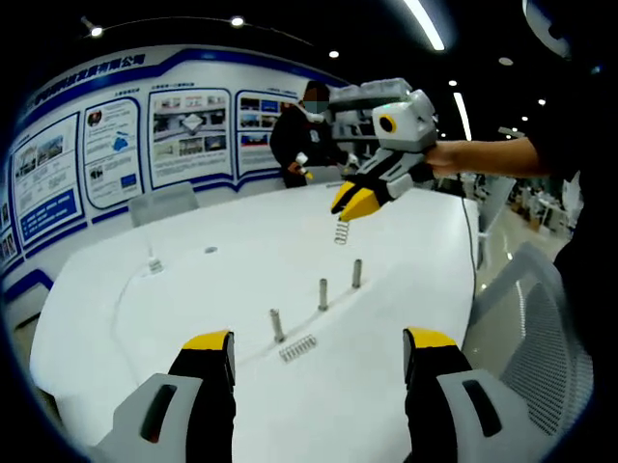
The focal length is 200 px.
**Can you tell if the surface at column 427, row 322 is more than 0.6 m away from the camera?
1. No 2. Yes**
1

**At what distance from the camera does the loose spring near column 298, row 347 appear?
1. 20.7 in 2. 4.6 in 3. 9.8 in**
3

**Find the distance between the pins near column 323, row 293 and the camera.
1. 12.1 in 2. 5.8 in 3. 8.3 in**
1

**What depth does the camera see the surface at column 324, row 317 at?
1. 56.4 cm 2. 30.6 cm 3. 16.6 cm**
2

